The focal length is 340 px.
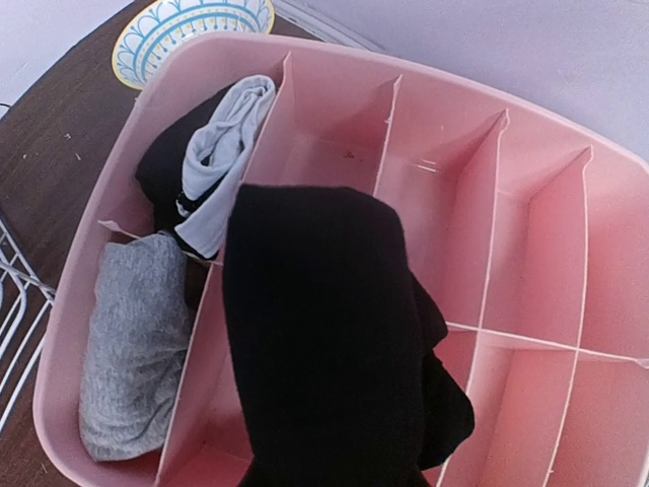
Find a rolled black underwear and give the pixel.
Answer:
[325,345]

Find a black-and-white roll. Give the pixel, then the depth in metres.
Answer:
(218, 162), 0.145 metres

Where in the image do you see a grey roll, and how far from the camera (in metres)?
(132, 345), 0.122 metres

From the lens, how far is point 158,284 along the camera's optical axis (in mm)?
129

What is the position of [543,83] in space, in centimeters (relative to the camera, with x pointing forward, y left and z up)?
(22.4, -17.5, 12.8)

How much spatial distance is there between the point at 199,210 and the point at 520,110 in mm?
164

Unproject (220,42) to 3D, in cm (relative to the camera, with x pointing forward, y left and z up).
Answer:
(16.0, 5.9, 10.8)

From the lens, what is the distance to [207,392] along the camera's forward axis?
0.167m

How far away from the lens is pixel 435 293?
206mm

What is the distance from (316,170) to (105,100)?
21.1cm

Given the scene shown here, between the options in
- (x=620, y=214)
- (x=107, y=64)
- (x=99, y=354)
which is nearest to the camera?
(x=99, y=354)

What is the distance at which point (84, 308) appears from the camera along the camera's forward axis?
0.127 metres

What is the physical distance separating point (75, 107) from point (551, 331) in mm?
414

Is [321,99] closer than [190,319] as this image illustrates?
No

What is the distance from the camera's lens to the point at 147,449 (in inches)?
4.69

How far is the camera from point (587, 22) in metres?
0.156

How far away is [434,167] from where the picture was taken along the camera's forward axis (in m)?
0.226

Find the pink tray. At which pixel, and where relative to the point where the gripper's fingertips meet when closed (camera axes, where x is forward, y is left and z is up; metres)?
(527, 304), offset (0.103, -0.127, 0.013)

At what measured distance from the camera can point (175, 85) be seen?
0.525 ft

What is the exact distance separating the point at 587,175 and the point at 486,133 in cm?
7.7

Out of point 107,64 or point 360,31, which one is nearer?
point 107,64
